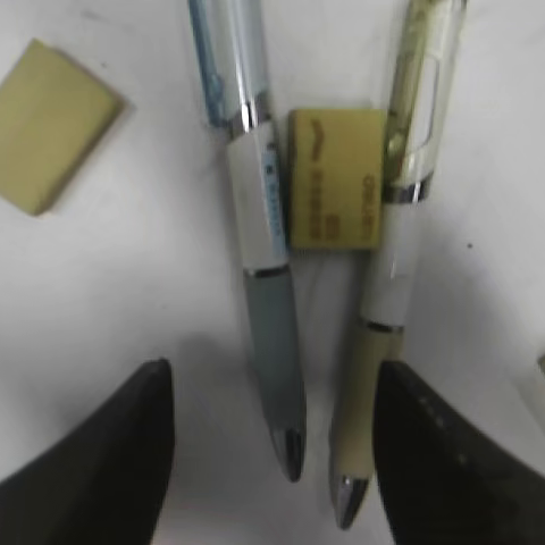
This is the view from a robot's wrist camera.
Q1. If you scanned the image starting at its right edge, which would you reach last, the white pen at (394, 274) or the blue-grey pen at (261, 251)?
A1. the blue-grey pen

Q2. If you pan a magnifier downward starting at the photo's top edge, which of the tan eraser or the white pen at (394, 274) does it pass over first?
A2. the tan eraser

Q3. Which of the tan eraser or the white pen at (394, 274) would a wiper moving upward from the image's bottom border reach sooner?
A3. the white pen

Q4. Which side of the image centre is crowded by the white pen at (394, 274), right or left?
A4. right

